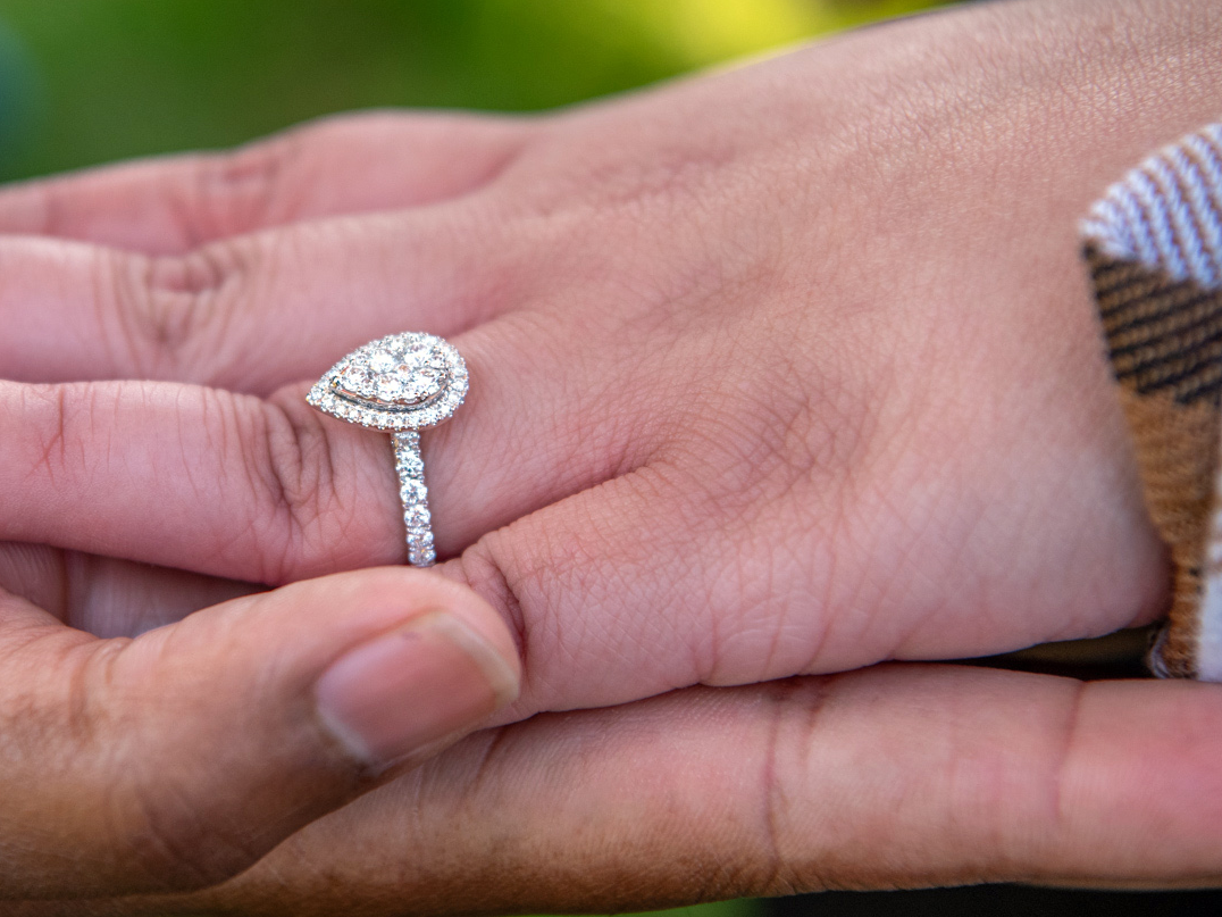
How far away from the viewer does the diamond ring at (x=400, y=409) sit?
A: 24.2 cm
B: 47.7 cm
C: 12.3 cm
C
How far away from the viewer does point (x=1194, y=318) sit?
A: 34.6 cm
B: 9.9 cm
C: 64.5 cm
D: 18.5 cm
B
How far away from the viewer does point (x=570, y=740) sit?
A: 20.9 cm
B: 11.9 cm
B
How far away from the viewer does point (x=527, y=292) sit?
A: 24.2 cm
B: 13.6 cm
B
